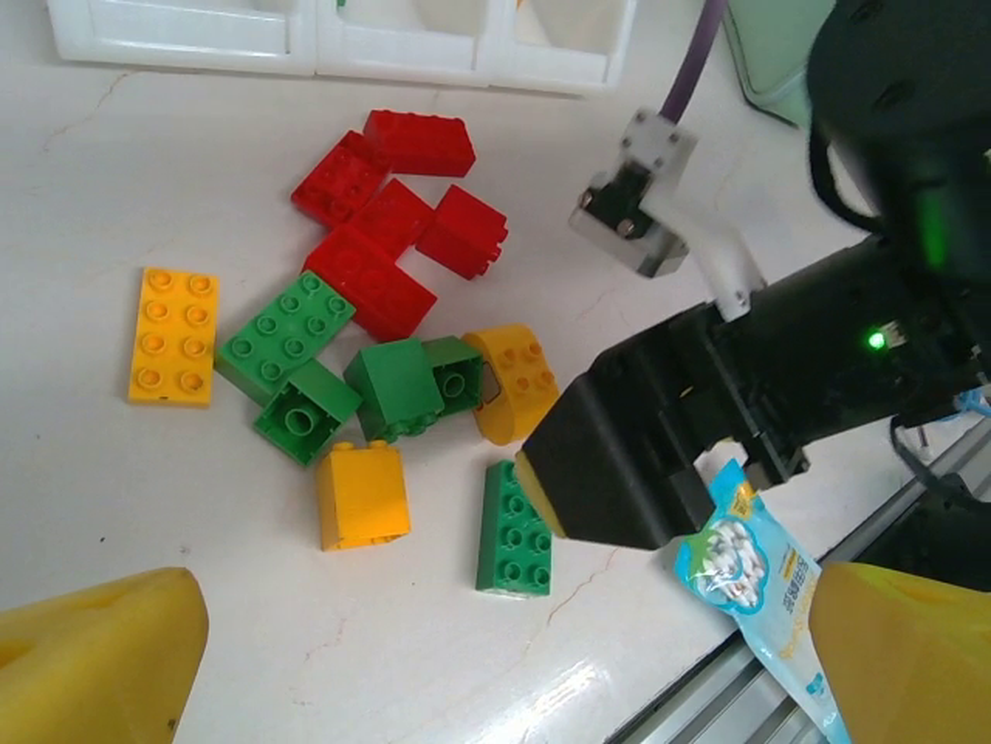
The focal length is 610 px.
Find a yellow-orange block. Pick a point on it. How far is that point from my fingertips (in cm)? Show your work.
Where the fingertips would meet: at (506, 598), depth ≈ 9.4 cm
Yellow-orange block: at (521, 394), depth ≈ 30.8 cm
Ahead = object depth - fingertip depth = 30.8 - 9.4 = 21.4 cm
Right of the fingertips ≈ 1.1 cm
Down from the fingertips ≈ -2.3 cm
Straight-line distance = sqrt(ahead^2 + right^2 + down^2) = sqrt(21.4^2 + 1.1^2 + (-2.3)^2) = 21.6 cm
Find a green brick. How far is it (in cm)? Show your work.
Location: (287, 334)
Edge pixels: (235, 383), (332, 290)
Size in the image = sqrt((332 - 235)^2 + (383 - 290)^2) = 134 px
True size ≈ 6.4 cm
Depth = focal length * true size / size in the image = 610 * 6.4 / 134 = 29.1 cm
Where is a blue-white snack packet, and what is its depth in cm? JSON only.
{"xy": [740, 564], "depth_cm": 36.7}
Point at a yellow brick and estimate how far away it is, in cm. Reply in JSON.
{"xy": [177, 306], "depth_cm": 27.3}
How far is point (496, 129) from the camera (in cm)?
43.2
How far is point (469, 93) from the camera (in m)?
0.43
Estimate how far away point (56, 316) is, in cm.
25.7
